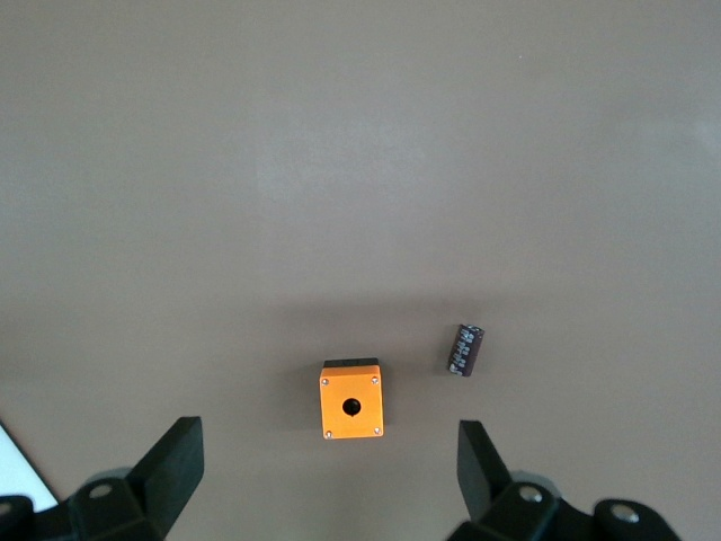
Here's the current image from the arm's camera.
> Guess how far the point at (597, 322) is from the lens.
56.8 cm.
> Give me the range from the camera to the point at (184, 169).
54.1 cm.
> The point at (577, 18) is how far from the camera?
52.3 cm.
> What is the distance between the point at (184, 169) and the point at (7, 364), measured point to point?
35.2 cm.
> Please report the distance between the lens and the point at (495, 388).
57.7 cm.
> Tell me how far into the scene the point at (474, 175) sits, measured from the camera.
54.4 cm.
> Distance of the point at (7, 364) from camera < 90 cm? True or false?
True.
